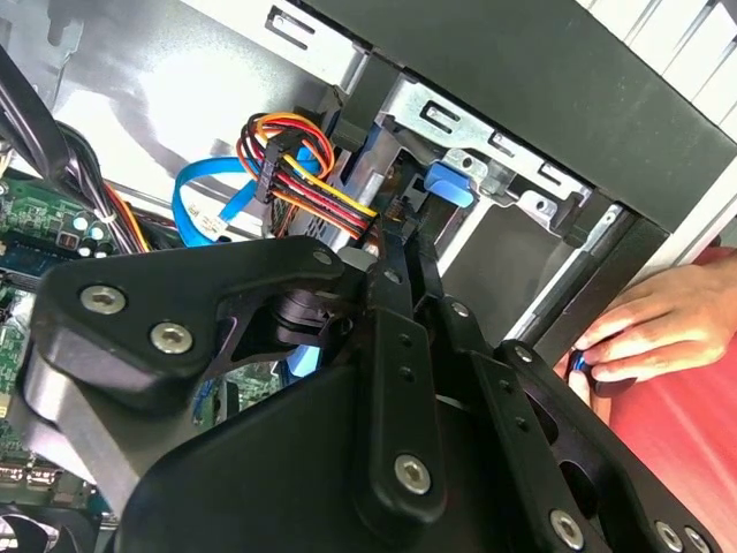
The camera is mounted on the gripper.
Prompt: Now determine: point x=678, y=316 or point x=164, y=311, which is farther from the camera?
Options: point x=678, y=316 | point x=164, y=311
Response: point x=678, y=316

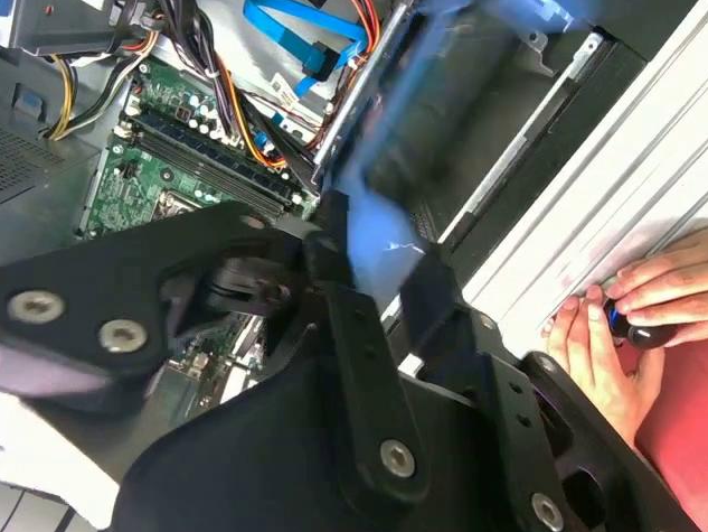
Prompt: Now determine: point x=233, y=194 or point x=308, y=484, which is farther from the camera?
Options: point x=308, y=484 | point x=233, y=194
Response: point x=233, y=194

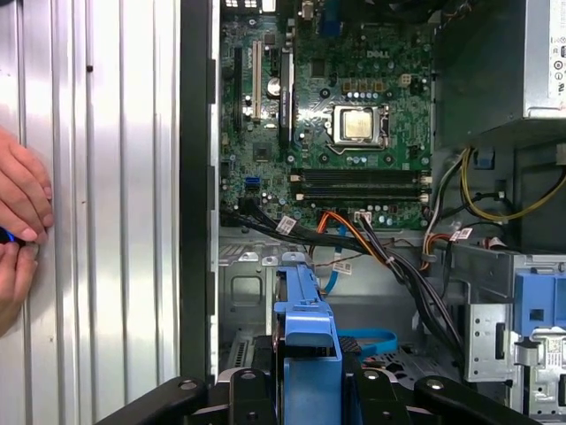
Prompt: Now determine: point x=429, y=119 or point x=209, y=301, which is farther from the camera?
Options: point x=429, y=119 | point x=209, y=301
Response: point x=429, y=119

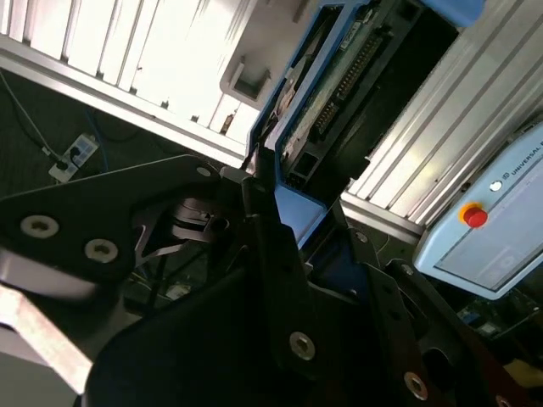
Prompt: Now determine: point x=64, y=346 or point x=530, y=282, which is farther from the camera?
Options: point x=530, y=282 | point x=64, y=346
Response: point x=530, y=282

